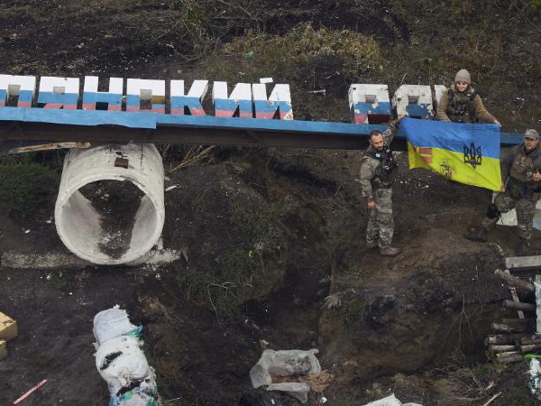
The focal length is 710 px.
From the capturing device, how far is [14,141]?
952 centimetres

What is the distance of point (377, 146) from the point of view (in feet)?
30.6

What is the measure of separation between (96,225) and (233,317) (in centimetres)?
256

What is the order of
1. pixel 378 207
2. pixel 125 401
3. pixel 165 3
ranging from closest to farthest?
1. pixel 125 401
2. pixel 378 207
3. pixel 165 3

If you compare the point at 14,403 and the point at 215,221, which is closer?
the point at 14,403

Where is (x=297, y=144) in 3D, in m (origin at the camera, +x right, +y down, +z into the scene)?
(0.38, -0.84, 10.19)

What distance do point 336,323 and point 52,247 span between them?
14.4 ft

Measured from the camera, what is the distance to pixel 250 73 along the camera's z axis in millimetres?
13089

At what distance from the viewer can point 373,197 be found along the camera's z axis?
31.8 feet

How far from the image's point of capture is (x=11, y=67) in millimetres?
13017

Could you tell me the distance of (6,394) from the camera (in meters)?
8.48

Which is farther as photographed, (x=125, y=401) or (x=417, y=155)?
(x=417, y=155)

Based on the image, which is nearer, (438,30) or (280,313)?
(280,313)

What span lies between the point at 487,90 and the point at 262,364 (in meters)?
7.15

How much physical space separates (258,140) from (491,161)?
3.21 metres

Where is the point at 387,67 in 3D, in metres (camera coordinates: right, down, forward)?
(2.21, -2.57, 13.45)

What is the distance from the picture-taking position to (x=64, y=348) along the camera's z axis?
9.16 meters

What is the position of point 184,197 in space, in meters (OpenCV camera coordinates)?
(-1.34, -0.09, 10.97)

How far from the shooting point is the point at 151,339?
9.22m

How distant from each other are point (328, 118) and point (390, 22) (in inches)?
131

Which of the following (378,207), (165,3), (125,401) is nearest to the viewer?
(125,401)

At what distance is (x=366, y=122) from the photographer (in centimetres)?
1021

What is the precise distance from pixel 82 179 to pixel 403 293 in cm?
449
